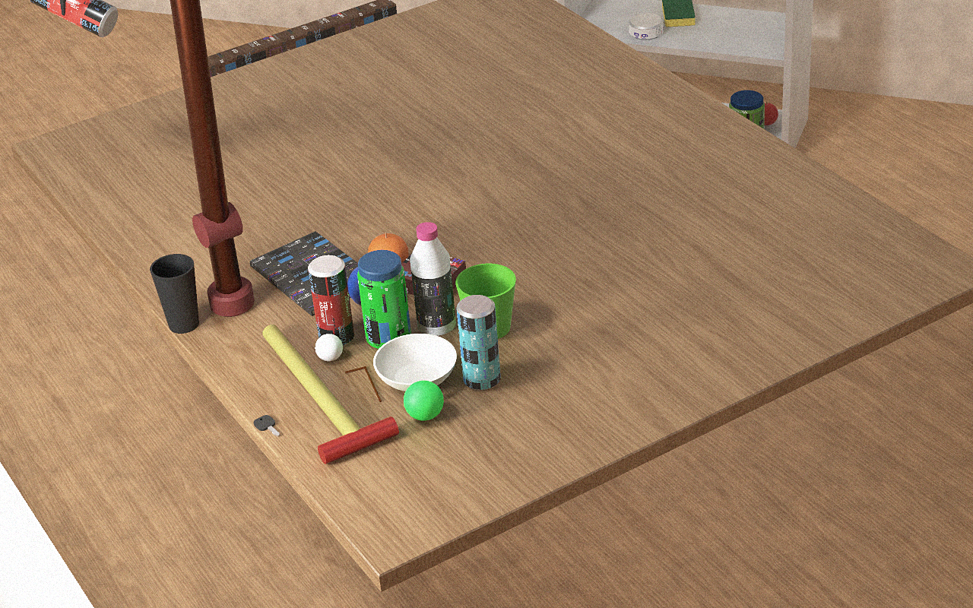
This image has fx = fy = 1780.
1. the hammer at (x=329, y=404) or the spot at (x=531, y=594) nearer to camera
The hammer at (x=329, y=404).
2. distance the bottle at (x=432, y=283) and the hammer at (x=329, y=404)
0.24 metres.
3. Tell me the distance between the spot at (x=188, y=7) and the ball at (x=328, y=347).
0.52 metres.
4. At what distance from the camera does the can at (x=331, y=297) appear?
2.55 metres.
5. Guess how far the bottle at (x=432, y=283) is from the lens.
2.56 metres.
6. Is the separation between the ball at (x=328, y=347) and the camera under 4 metres?
Yes.
